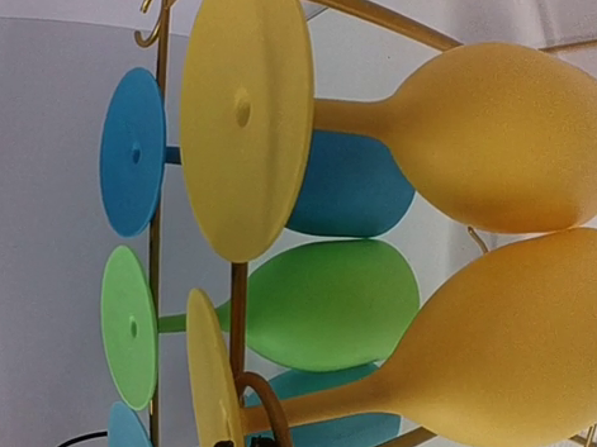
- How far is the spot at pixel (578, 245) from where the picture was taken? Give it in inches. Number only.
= 4.7
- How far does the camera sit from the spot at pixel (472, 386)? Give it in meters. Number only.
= 0.110
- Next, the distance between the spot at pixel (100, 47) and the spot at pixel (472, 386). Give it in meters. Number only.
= 0.796
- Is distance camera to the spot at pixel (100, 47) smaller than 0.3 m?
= No
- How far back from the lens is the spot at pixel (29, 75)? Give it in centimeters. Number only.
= 62.6
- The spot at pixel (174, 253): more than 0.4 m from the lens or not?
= Yes
